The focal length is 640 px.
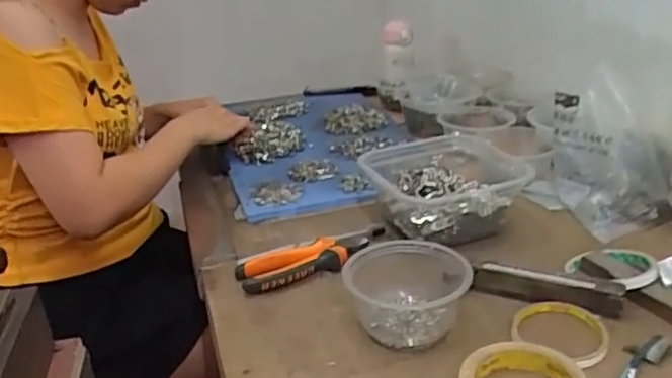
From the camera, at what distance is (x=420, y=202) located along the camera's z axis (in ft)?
2.360

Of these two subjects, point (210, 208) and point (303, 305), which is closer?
point (303, 305)

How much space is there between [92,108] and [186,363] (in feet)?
1.229

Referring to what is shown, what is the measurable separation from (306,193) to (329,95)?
46.8 centimetres

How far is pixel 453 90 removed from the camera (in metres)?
1.144

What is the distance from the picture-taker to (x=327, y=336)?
60.4 centimetres

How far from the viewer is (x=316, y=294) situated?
0.663 metres

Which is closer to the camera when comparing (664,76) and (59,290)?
(664,76)

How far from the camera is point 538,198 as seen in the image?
836mm

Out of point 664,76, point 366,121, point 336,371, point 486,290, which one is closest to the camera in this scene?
point 336,371

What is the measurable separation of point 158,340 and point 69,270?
159 millimetres

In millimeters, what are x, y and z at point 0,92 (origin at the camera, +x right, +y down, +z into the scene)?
(-398, -115, 763)

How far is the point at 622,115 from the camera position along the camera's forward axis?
78.2 cm

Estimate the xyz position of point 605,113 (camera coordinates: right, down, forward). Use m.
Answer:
(0.330, -0.092, 0.786)

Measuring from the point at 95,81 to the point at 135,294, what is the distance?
31.1 cm

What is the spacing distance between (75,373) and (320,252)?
11.05 inches

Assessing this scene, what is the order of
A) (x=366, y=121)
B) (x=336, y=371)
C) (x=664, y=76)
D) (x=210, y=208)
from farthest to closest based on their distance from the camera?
(x=366, y=121)
(x=210, y=208)
(x=664, y=76)
(x=336, y=371)

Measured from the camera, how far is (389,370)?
55.4cm

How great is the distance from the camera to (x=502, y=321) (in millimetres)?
607

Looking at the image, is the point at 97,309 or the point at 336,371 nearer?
the point at 336,371

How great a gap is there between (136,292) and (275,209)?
10.61 inches

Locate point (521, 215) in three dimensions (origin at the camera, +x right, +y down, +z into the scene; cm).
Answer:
(23.1, 3.3, 80.0)

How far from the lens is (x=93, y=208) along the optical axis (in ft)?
2.526
